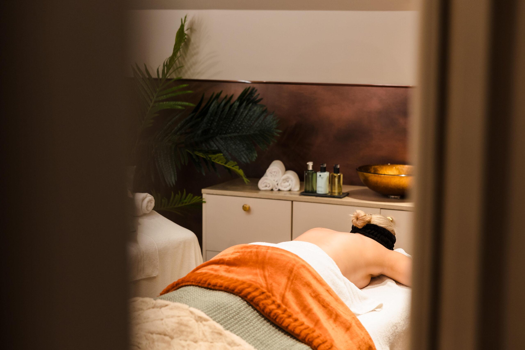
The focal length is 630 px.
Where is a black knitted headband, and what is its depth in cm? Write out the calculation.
Pixel: (376, 234)
Endpoints: (352, 225), (395, 241)
Size in pixels = sqrt((395 - 352)^2 + (241 - 225)^2) = 46 px
Real size: about 20.4 cm
Depth = focal length * real size / size in pixels = 630 * 20.4 / 46 = 279.4 cm
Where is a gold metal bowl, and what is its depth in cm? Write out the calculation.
Pixel: (387, 178)
Endpoints: (357, 174), (411, 182)
Size in pixels = sqrt((411 - 357)^2 + (182 - 174)^2) = 55 px
Real size: about 28.6 cm
Depth = focal length * real size / size in pixels = 630 * 28.6 / 55 = 327.6 cm
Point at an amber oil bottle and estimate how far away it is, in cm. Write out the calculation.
Pixel: (336, 181)
Endpoints: (336, 164), (336, 195)
Size in pixels = 195 - 164 = 31 px
Real size: about 16.6 cm
Depth = focal length * real size / size in pixels = 630 * 16.6 / 31 = 337.4 cm
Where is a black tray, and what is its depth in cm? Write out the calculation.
Pixel: (321, 195)
Endpoints: (298, 193), (347, 195)
Size in pixels = sqrt((347 - 298)^2 + (195 - 193)^2) = 49 px
Real size: about 26.0 cm
Depth = focal length * real size / size in pixels = 630 * 26.0 / 49 = 334.3 cm
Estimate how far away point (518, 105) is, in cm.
134.1
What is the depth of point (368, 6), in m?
3.297
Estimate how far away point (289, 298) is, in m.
2.277
